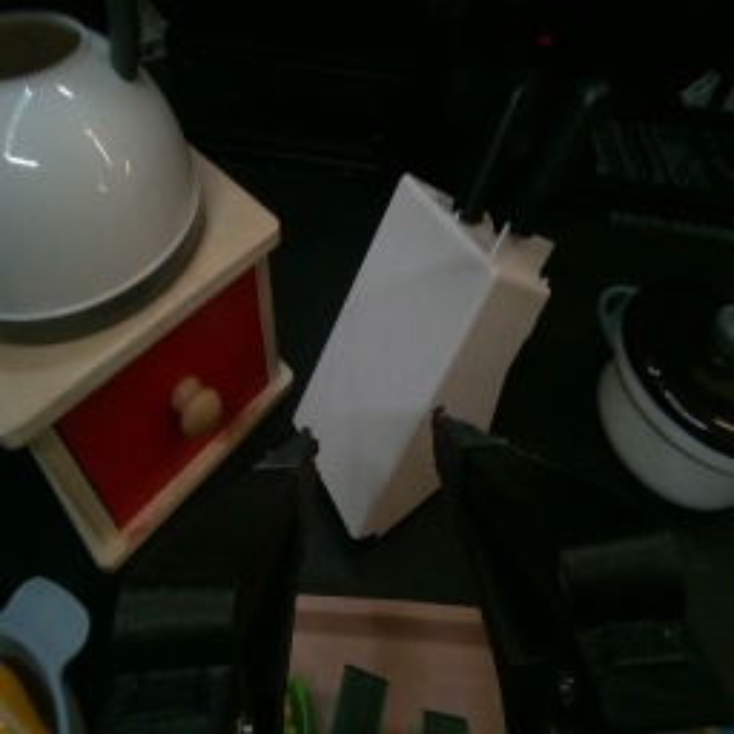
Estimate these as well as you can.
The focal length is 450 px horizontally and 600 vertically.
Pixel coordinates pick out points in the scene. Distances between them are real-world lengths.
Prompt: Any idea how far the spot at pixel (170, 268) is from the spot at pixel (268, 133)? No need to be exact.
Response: 311 millimeters

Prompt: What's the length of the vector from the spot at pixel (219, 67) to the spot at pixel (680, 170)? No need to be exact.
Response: 565 millimeters

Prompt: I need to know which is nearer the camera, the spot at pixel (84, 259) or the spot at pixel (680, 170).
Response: the spot at pixel (84, 259)

